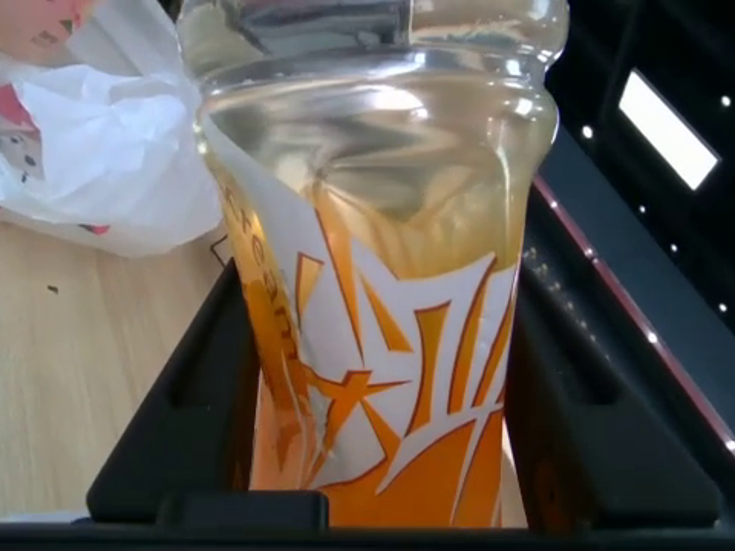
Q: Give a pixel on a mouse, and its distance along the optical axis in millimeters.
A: I can't see the mouse here.
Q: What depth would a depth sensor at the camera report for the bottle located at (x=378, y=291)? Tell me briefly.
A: Close to 78 mm.
